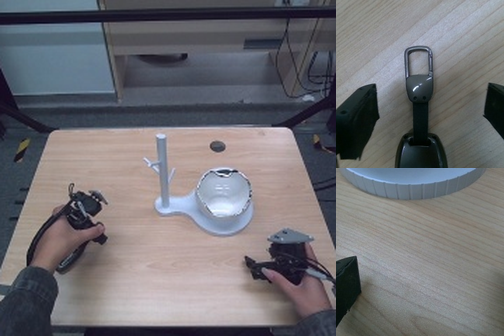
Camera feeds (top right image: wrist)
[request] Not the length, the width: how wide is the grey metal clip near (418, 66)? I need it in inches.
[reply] roughly 0.8 in
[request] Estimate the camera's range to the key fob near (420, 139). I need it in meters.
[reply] Depth: 0.109 m.
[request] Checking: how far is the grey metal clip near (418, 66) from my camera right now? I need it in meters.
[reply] That's 0.121 m.
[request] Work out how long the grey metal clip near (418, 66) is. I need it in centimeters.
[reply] I'd guess 4.3 cm.
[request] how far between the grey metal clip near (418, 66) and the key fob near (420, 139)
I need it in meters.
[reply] It's about 0.055 m.
